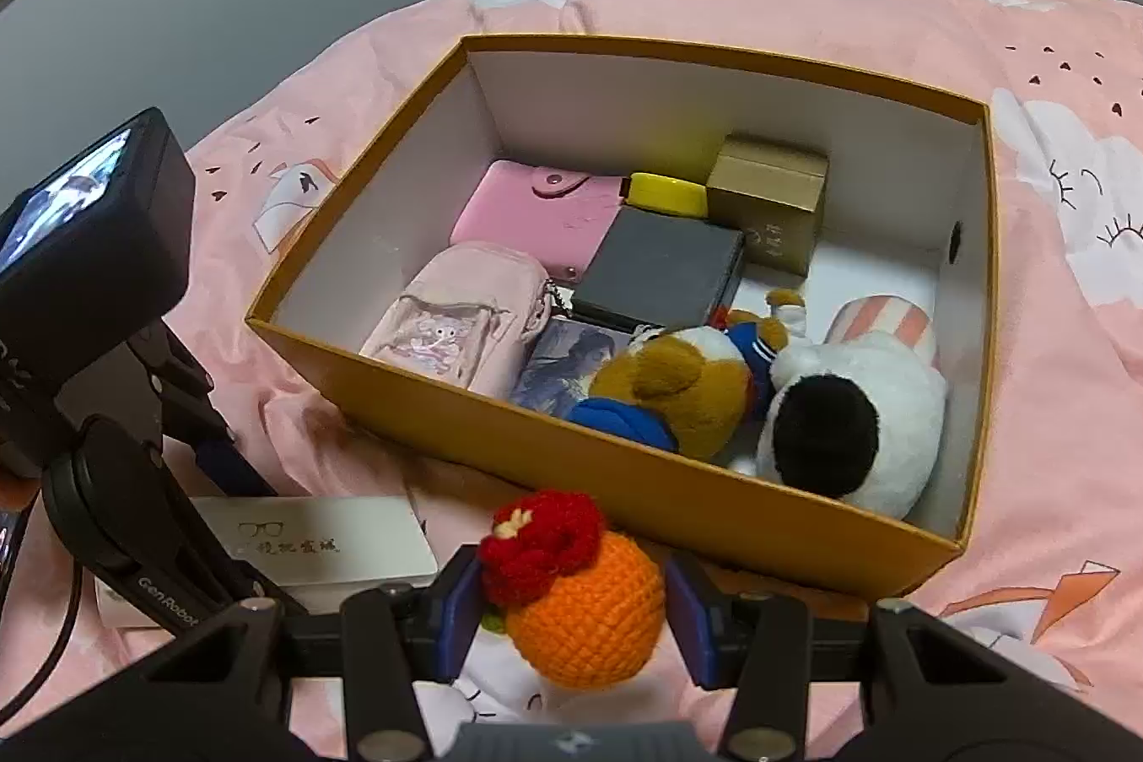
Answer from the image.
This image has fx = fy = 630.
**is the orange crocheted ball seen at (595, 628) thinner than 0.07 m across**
yes

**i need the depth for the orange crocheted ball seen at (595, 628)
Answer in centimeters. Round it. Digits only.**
12

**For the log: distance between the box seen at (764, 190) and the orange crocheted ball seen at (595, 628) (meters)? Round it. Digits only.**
0.25

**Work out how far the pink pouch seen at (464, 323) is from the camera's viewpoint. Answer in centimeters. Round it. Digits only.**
32

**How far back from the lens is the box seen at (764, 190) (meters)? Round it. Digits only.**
0.29

